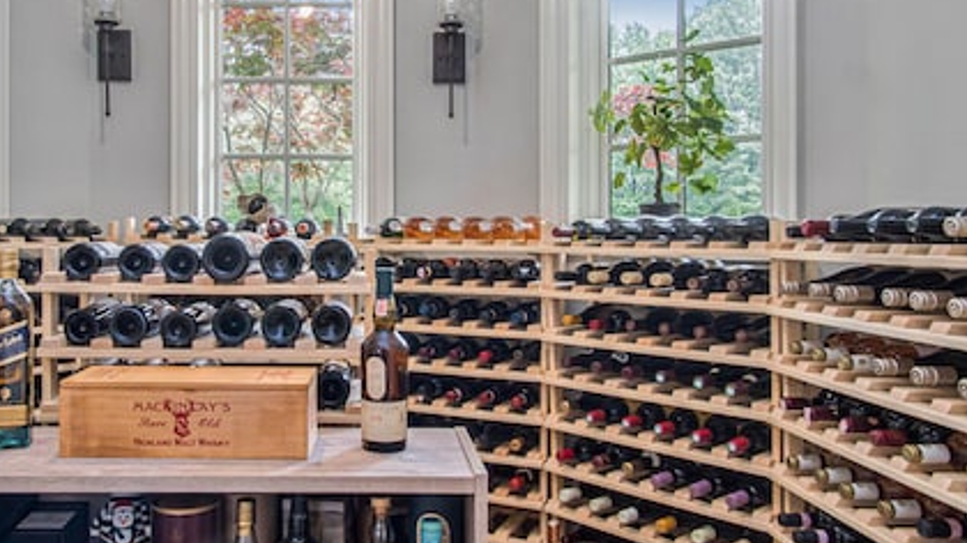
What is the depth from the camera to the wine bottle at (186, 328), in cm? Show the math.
Opposite edges: (158, 325), (211, 325)
Actual size across the line of sight ~ 11.7 cm
Apparent size = 211 - 158 = 53 px
Focal length ~ 810 px
Depth = focal length * actual size / apparent size = 810 * 11.7 / 53 = 178.8 cm
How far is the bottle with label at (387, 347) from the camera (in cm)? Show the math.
Opposite edges: (385, 265), (384, 453)
Actual size across the line of sight ~ 36.1 cm
Apparent size = sqrt((385 - 384)**2 + (453 - 265)**2) = 188 px
Depth = focal length * actual size / apparent size = 810 * 36.1 / 188 = 155.5 cm
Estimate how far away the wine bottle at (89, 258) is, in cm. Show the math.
Opposite edges: (60, 260), (118, 260)
Actual size across the line of sight ~ 13.7 cm
Apparent size = 118 - 60 = 58 px
Depth = focal length * actual size / apparent size = 810 * 13.7 / 58 = 191.3 cm
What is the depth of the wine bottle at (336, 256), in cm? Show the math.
Opposite edges: (309, 259), (358, 259)
Actual size across the line of sight ~ 11.4 cm
Apparent size = 358 - 309 = 49 px
Depth = focal length * actual size / apparent size = 810 * 11.4 / 49 = 188.4 cm
